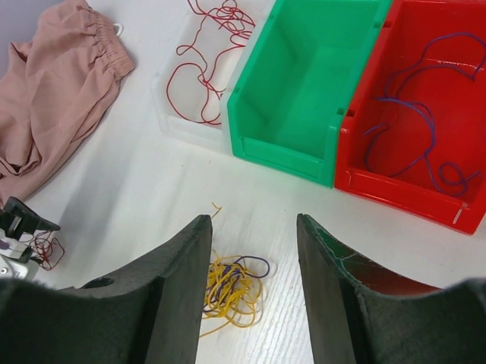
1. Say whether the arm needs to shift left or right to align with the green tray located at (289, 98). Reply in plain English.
Relative to the end effector, the green tray located at (289, 98) falls on the right.
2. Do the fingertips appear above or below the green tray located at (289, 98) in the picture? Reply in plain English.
The fingertips appear below the green tray located at (289, 98) in the picture.
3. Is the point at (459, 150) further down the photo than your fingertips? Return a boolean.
False.
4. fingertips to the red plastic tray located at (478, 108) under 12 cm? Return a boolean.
False
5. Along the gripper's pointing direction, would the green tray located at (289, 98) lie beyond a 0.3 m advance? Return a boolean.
False
